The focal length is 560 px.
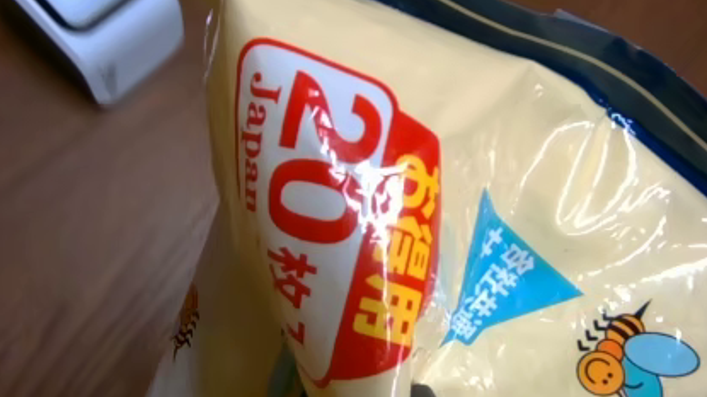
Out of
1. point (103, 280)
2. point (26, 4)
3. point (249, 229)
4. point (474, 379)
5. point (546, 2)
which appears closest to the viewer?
point (249, 229)

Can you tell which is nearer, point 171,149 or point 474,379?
point 474,379

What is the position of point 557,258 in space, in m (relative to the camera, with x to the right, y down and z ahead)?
(0.052, 0.015, 0.140)

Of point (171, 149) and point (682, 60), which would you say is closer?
point (171, 149)

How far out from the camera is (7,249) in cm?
38.5

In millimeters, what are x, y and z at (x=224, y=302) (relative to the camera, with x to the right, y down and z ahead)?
(-29, 23, 123)

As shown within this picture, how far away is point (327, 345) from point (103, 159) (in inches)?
15.64

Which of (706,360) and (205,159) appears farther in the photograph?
(205,159)

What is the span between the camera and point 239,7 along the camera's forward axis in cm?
9.2

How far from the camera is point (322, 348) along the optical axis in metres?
0.079

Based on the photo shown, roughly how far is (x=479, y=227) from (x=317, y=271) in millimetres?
60

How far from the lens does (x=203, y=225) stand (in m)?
0.434

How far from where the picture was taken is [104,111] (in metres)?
0.436

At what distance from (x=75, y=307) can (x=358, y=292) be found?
0.371 metres

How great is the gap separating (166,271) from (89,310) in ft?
0.194

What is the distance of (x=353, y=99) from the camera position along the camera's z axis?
9.0 centimetres

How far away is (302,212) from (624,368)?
0.108 metres

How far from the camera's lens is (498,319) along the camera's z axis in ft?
0.429

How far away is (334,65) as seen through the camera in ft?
0.303

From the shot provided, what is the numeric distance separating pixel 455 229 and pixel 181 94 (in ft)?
1.264

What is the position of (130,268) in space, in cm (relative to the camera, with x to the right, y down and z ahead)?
(-16.6, 5.2, 40.8)

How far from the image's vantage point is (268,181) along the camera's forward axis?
84 millimetres

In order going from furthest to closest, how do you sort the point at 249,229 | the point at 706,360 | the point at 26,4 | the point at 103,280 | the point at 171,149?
the point at 171,149
the point at 103,280
the point at 26,4
the point at 706,360
the point at 249,229
